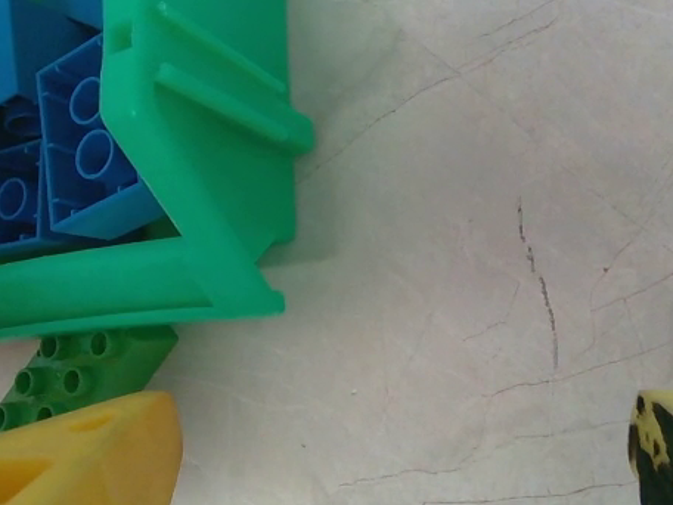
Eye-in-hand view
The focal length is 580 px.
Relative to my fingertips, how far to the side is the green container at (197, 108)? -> left: 1.9 inches
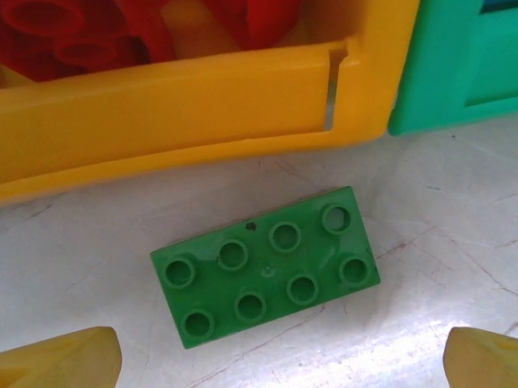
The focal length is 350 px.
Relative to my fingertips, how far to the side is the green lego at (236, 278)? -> left: 0.5 inches
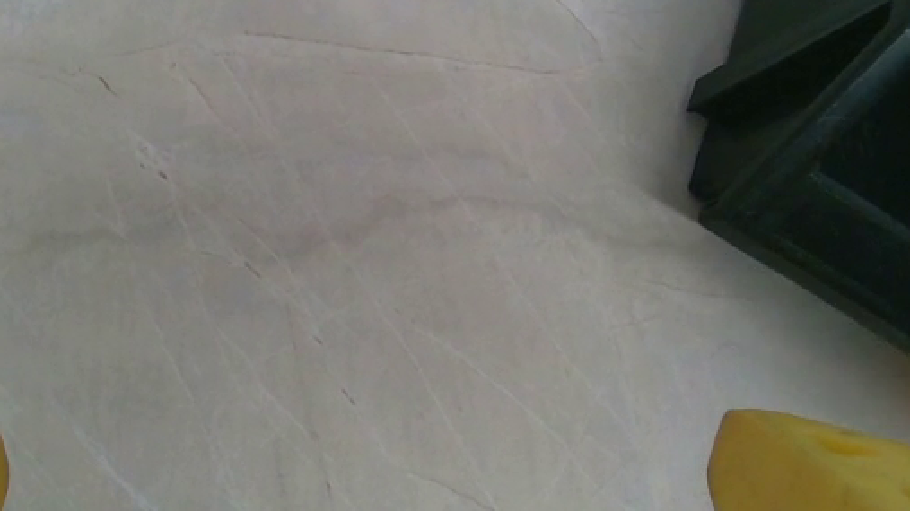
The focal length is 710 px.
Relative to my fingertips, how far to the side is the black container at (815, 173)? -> right: 4.6 inches
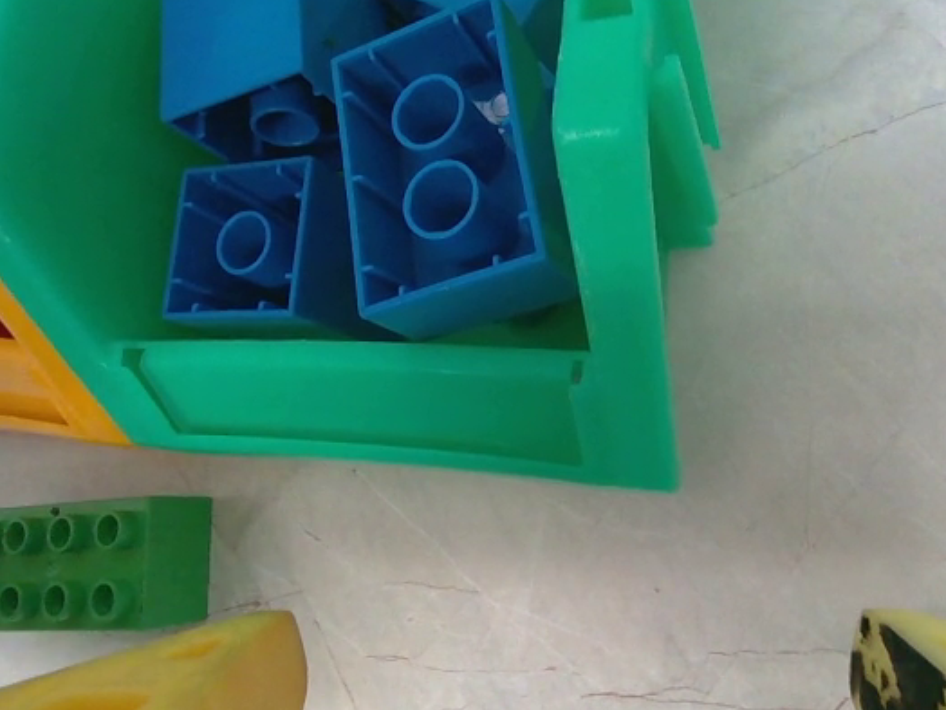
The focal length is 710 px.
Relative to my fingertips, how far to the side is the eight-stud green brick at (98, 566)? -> left: 4.6 inches
